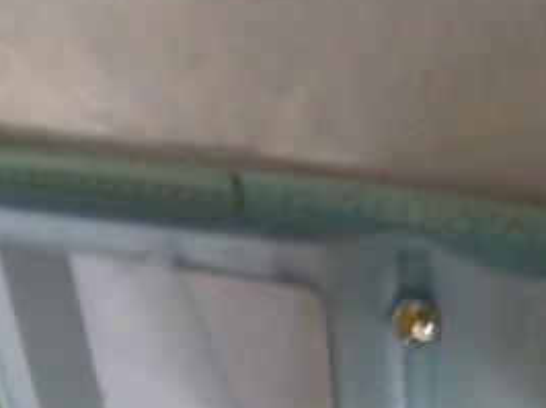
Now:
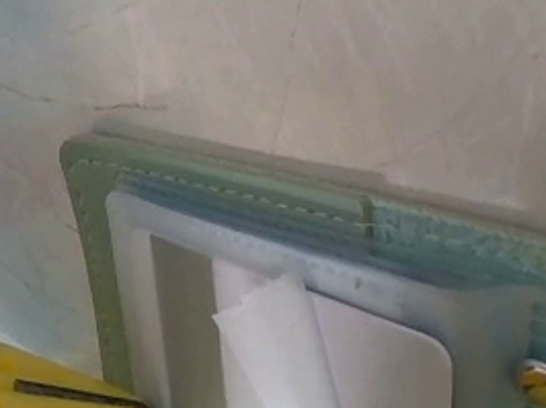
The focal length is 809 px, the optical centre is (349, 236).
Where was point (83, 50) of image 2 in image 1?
out of view
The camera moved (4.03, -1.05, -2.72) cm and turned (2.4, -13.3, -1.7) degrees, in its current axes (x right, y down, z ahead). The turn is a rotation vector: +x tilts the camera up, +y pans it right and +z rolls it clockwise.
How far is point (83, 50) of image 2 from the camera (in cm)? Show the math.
In image 1: out of view, so can't triangulate
Depth by eye ≈ 11.8 cm
